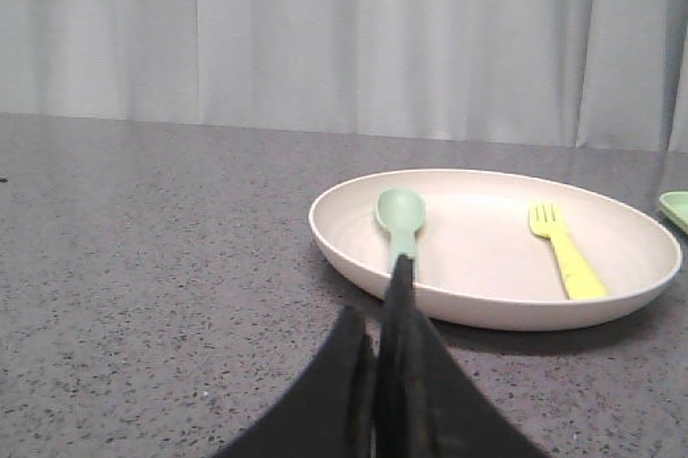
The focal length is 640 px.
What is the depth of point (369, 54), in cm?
73.7
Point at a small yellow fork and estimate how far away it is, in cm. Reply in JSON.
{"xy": [566, 257], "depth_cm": 40.6}
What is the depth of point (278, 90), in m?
0.748
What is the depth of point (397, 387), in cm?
10.1
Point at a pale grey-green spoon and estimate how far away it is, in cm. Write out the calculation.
Position in the image: (401, 221)
Edges: (381, 229), (421, 229)
Apparent span = 421 - 381 = 40 px
Real span ≈ 2.7 cm
Depth = focal length * real span / apparent span = 640 * 2.7 / 40 = 43.2 cm
